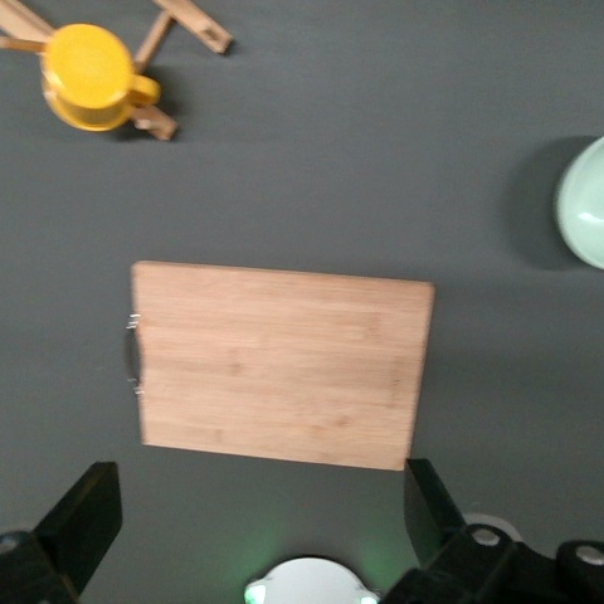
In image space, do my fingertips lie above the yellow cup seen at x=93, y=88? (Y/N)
N

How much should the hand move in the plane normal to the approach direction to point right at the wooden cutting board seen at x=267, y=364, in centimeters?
left 2.2; down 3.9

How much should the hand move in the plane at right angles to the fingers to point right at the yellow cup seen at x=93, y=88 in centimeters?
left 15.8; up 22.3

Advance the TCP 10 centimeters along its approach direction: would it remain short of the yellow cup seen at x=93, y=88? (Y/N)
Y

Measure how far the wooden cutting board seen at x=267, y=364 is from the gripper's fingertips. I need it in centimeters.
40.5

